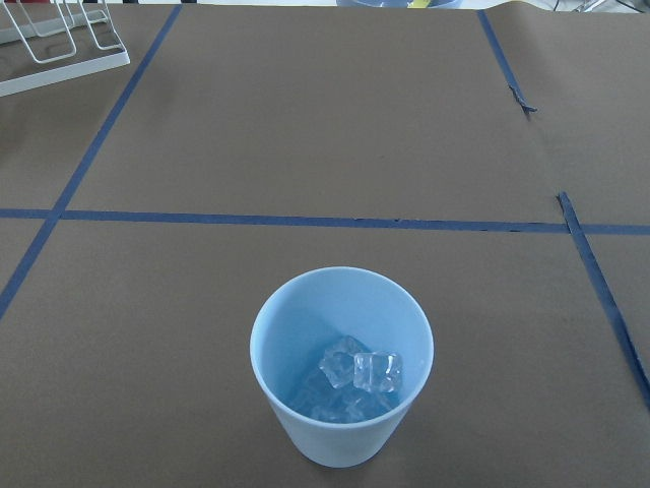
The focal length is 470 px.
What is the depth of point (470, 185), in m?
0.393
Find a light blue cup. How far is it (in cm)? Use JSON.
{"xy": [328, 304], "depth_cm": 23.6}
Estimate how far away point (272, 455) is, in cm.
25.0
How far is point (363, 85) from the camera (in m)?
0.497
